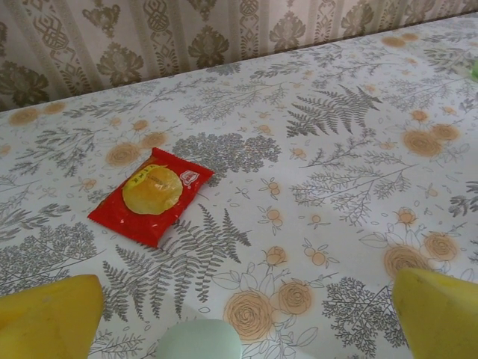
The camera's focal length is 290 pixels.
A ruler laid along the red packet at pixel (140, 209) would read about 0.102 metres.
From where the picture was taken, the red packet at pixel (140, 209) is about 0.282 metres away.
